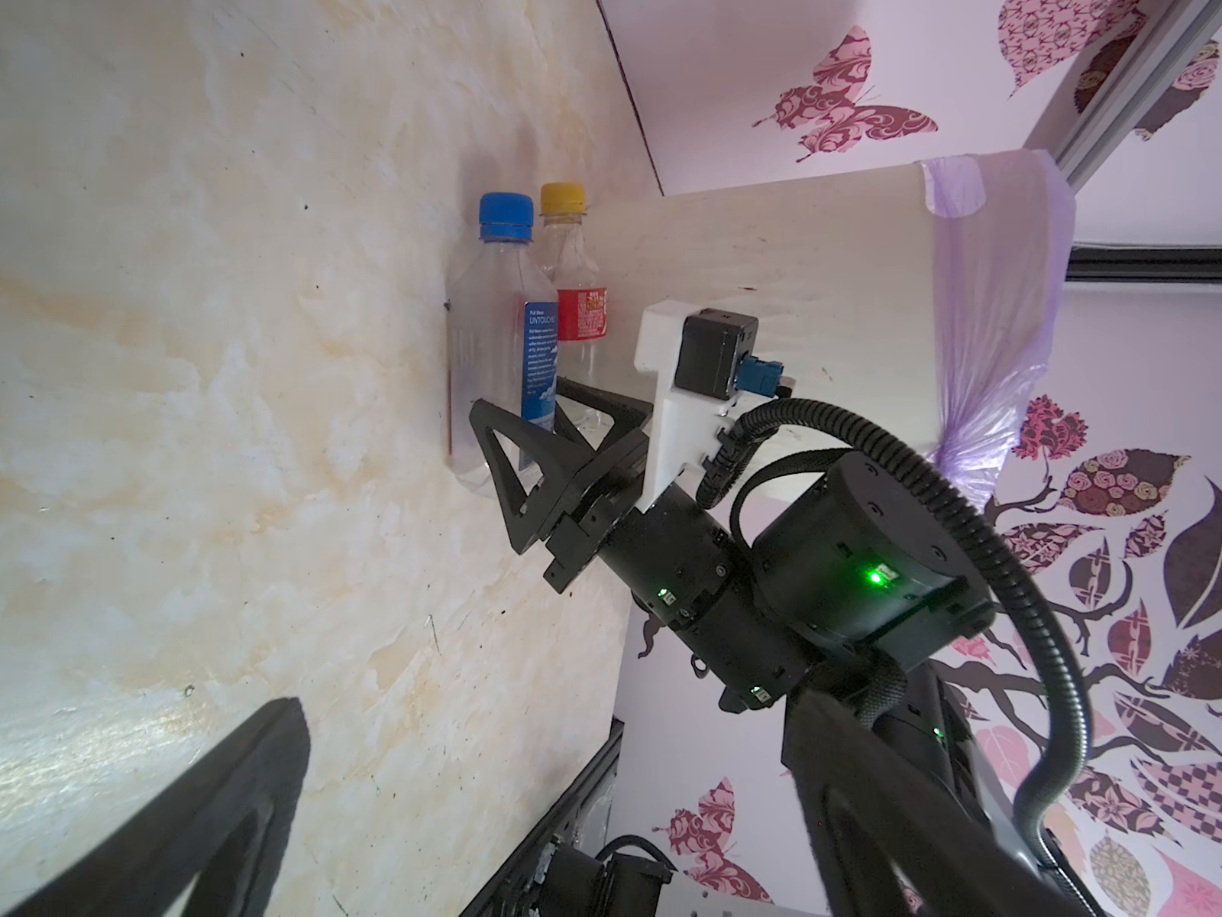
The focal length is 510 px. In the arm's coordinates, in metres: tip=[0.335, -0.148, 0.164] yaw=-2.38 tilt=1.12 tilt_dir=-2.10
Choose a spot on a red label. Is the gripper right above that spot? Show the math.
Red label: pixel (584, 303)
Spot straight below the gripper: (99, 563)
Offset right in the picture ≈ 0.253 m
Offset up in the picture ≈ 0.078 m
Picture right, in the arm's axes = (cos(yaw), sin(yaw)) = (cos(-2.38), sin(-2.38)) = (-0.724, -0.690)
Picture up, in the arm's axes = (-sin(yaw), cos(yaw)) = (0.690, -0.724)
Move = offset right · picture right + offset up · picture up = 0.253 · (-0.724, -0.690) + 0.078 · (0.690, -0.724) = (-0.129, -0.231) m
New position = tip + move = (0.335, -0.148) + (-0.129, -0.231) = (0.206, -0.379) m
Distance to move = √((-0.129)² + (-0.231)²) = 0.265 m
Lined up (within 0.02 m)? 0.265 ≥ 0.02, so no
